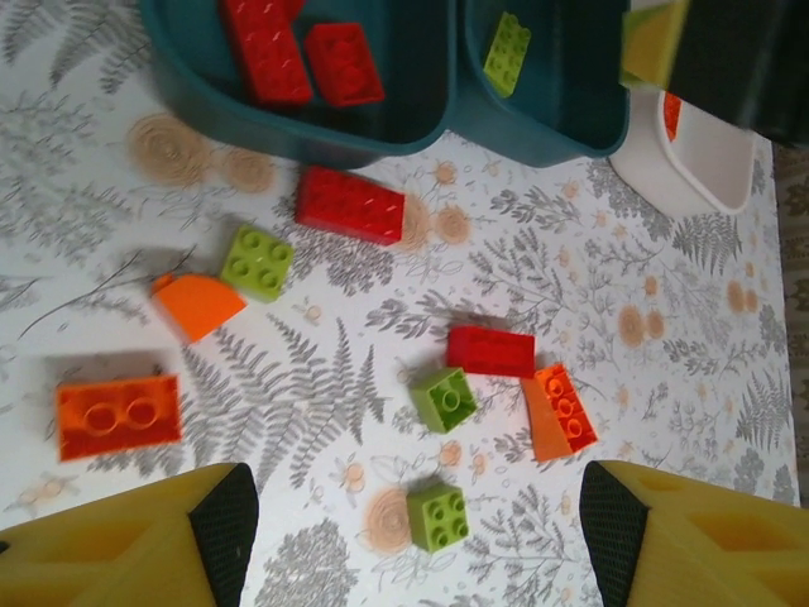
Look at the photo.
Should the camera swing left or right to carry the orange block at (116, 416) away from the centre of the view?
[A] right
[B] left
A
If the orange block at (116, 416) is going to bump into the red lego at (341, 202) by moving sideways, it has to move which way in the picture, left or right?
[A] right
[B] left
A
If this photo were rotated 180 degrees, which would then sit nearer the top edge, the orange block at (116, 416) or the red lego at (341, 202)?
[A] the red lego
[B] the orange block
B
